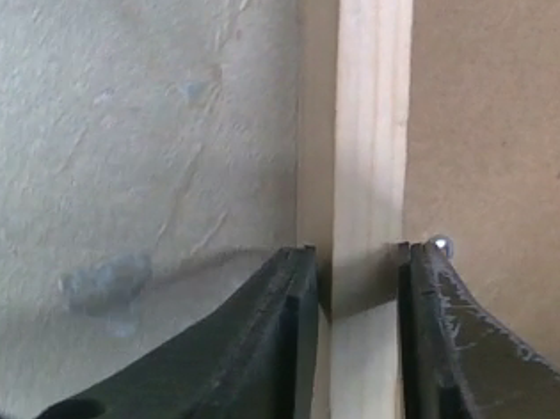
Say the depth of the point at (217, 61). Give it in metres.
0.147 metres
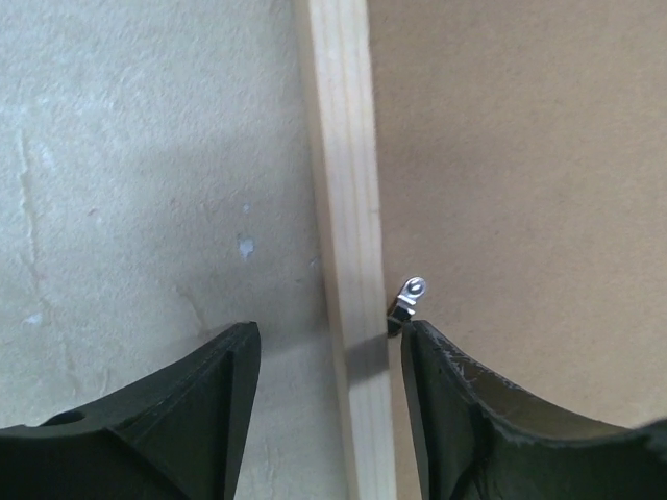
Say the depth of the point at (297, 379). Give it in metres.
0.164 metres
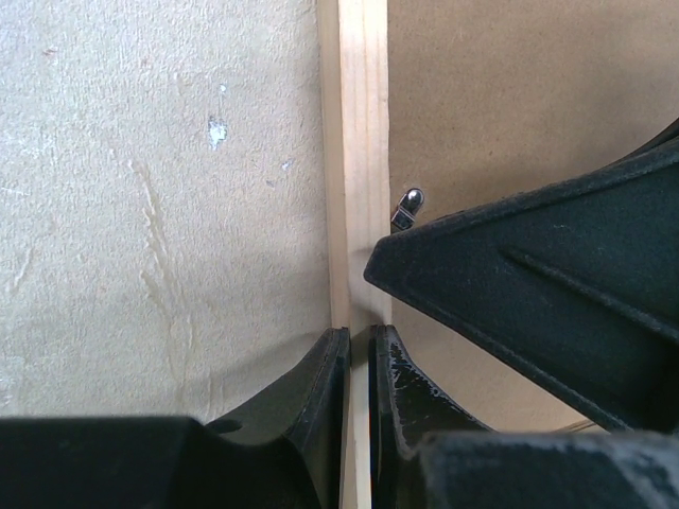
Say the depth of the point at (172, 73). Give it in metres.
0.134 metres
